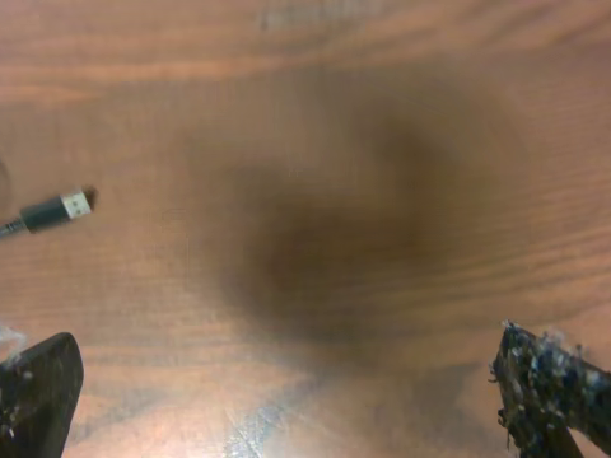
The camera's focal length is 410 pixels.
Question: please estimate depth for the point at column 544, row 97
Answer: 25.2 centimetres

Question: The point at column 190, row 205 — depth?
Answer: 22.9 centimetres

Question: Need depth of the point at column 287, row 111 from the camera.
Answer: 24.7 centimetres

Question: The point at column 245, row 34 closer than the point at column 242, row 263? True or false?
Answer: False

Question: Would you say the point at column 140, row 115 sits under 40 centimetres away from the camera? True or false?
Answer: True

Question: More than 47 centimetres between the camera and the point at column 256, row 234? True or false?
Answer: False

